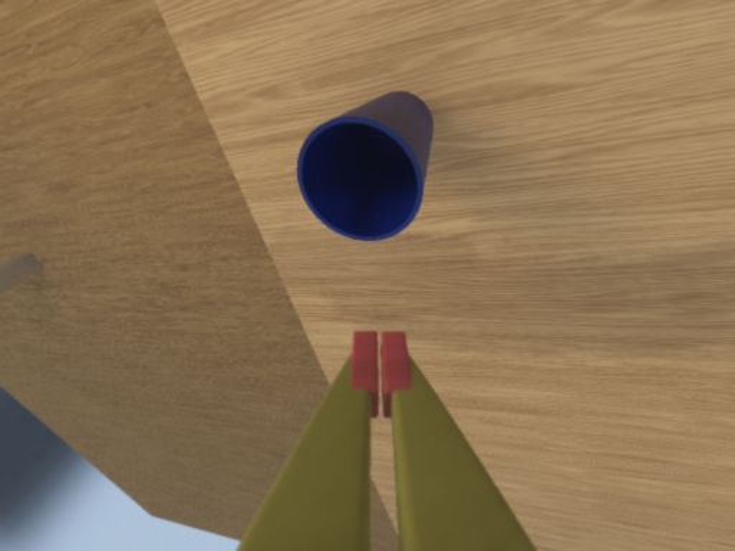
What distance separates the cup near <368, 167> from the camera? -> Approximately 11.1 inches.
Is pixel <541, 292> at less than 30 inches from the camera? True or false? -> True.
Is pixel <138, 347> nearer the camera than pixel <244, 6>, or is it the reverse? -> Pixel <244, 6>.
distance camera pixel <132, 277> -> Approximately 78.8 inches.
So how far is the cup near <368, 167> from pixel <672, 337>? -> Approximately 11.4 inches.
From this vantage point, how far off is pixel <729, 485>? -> Approximately 16.3 inches.
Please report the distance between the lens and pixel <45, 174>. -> Approximately 67.8 inches.
